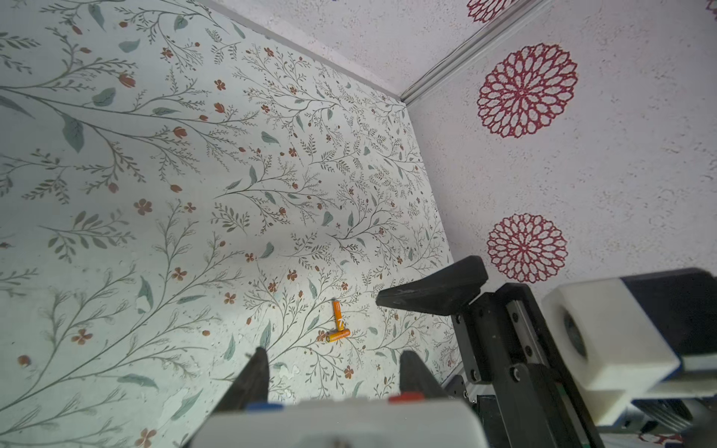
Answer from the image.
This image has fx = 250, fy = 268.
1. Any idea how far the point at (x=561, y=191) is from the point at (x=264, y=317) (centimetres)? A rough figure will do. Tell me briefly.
roughly 71 cm
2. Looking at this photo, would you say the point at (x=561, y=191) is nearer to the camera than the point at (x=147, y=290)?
No.
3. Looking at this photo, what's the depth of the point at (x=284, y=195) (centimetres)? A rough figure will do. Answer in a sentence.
The camera is 41 cm from the point at (x=284, y=195).
